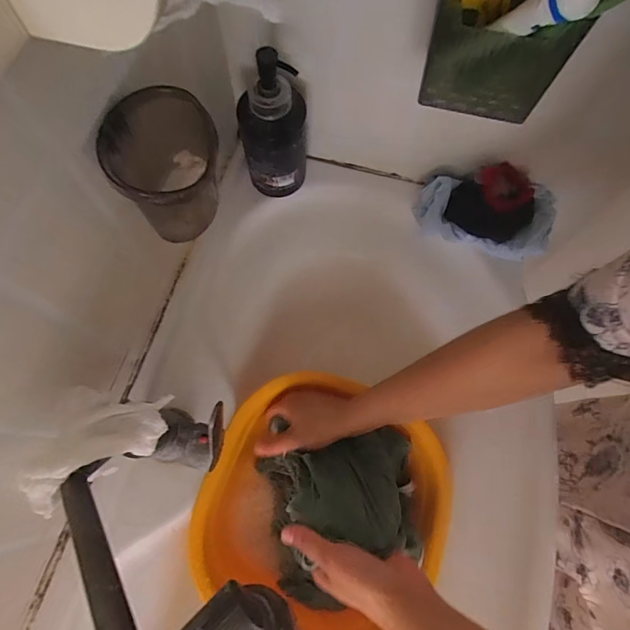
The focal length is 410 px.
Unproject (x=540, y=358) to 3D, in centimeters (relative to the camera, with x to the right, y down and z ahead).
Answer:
(19.3, 3.7, 35.4)

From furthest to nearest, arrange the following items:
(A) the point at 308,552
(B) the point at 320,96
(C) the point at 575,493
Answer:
(B) the point at 320,96
(C) the point at 575,493
(A) the point at 308,552

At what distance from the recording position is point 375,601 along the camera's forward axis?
0.317 metres

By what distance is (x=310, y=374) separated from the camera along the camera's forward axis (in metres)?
0.495

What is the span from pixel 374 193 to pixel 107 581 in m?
0.515

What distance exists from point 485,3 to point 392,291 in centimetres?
34.1

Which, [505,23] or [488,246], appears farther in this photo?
[488,246]

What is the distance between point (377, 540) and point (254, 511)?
21.2 cm

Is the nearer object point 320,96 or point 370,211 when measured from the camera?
point 320,96

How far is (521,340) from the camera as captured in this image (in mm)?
359

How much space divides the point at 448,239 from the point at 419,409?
0.814 feet

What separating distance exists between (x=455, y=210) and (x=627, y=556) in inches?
16.82

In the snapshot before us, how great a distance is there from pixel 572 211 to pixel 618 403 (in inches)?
9.72

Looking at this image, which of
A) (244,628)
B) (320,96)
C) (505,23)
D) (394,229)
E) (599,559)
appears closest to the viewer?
(244,628)

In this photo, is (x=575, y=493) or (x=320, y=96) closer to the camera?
(x=575, y=493)

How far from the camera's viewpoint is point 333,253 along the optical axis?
59.3 cm

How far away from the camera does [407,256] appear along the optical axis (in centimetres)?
57.3

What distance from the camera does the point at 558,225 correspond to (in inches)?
22.29

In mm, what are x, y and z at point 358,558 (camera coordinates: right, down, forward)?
(35, 201, 341)

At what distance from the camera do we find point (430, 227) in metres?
0.548

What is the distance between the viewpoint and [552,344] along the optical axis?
34.6cm

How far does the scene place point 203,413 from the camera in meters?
0.485

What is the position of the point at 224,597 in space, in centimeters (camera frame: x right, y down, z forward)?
(-4.3, 13.3, 19.5)
